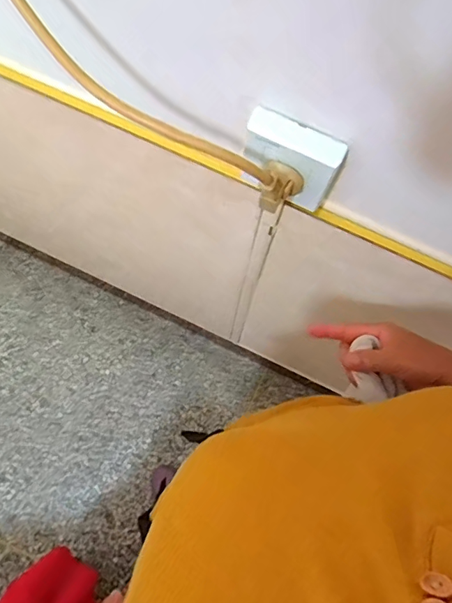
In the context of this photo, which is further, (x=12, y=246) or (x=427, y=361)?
(x=12, y=246)

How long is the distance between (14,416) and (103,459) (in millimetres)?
276

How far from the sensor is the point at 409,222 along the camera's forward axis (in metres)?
0.472

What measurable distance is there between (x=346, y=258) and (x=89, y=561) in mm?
1110

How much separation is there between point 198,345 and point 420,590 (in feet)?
4.077

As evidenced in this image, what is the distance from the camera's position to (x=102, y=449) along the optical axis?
52.12 inches

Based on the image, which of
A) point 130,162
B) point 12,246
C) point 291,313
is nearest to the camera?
point 130,162

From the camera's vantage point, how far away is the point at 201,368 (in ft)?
4.558

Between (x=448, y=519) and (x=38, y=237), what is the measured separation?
122.5 cm

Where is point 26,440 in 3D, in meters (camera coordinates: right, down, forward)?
(-0.547, 0.381, 1.314)

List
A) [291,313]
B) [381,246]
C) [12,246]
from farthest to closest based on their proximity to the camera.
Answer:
[12,246], [291,313], [381,246]

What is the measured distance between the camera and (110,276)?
1270 mm

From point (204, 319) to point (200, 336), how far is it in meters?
0.209

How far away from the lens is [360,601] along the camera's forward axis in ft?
0.585

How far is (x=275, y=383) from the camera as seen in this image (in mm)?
1371

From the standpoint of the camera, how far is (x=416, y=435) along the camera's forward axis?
0.957 feet

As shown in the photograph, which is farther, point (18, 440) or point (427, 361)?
point (18, 440)

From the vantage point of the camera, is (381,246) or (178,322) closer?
(381,246)

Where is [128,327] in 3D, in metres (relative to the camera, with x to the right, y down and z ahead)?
(-0.287, 0.077, 1.418)

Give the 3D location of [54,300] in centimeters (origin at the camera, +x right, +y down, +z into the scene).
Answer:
(-50.5, -0.3, 141.1)

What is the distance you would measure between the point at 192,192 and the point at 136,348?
2.892ft

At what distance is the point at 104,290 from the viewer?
4.734 feet

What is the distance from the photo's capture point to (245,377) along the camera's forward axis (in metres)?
1.381
